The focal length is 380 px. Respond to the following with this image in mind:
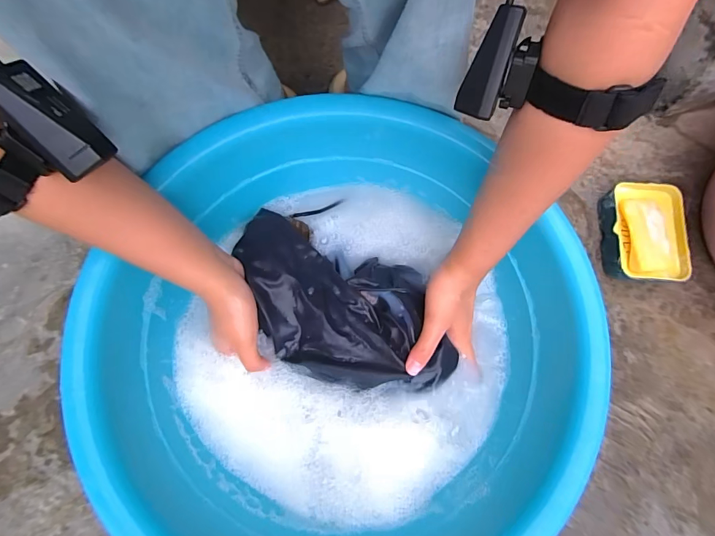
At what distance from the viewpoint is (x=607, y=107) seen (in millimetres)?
234

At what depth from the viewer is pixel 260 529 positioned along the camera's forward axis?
1.118 ft

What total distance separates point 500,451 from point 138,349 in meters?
0.360

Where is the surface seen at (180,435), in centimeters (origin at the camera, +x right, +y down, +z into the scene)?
(-17.2, 16.3, 37.2)

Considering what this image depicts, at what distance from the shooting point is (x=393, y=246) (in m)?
0.455

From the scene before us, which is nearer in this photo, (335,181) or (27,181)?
(27,181)

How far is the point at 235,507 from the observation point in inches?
13.85

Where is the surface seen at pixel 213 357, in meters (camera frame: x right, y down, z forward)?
(-0.154, 0.096, 0.408)

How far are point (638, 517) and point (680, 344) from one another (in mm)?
223

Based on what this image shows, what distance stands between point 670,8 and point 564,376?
27.7 centimetres

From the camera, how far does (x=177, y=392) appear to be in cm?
39.7

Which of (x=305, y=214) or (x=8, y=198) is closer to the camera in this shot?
(x=8, y=198)

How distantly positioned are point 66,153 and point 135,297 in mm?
165

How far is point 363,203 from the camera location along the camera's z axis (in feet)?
1.548

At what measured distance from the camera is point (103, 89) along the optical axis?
0.857 ft

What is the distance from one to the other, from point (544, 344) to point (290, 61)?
0.537 metres

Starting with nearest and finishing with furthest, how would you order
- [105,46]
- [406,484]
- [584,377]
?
1. [105,46]
2. [584,377]
3. [406,484]

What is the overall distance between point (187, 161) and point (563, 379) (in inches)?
16.08

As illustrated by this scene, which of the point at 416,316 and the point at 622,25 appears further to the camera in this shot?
the point at 416,316

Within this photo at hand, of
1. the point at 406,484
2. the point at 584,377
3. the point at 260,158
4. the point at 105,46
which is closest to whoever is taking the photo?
the point at 105,46

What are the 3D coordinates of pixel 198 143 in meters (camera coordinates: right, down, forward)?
(-0.155, -0.122, 0.373)

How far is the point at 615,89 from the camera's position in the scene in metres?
0.227

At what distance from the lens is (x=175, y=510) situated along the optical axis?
0.313m
